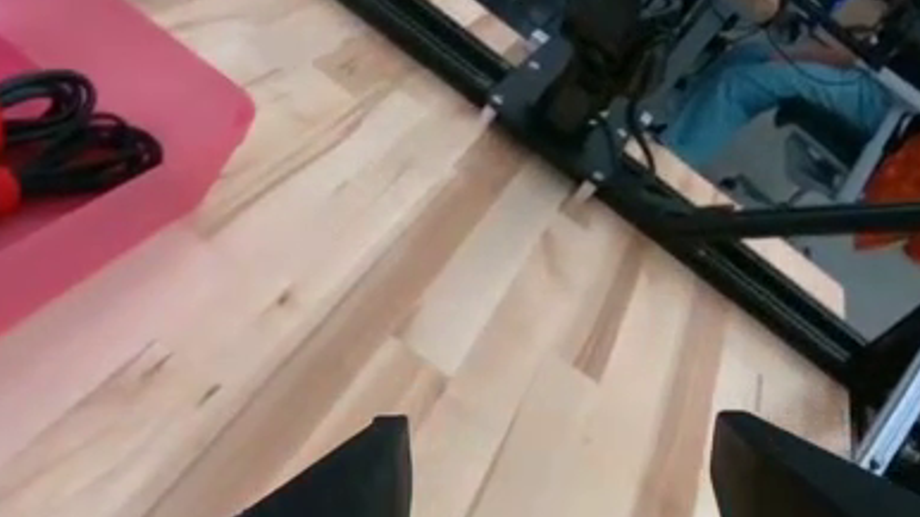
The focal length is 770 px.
Q1. How far forward along the gripper's axis does the translucent red rectangular plastic tray seen at 175,106 sit relative to the gripper's fingertips? (in m)
A1. 0.339 m

Q2. What translation, sideways and vertical only, points the jaws at the translucent red rectangular plastic tray seen at 175,106? (in m)
A2. left by 0.185 m / up by 0.019 m

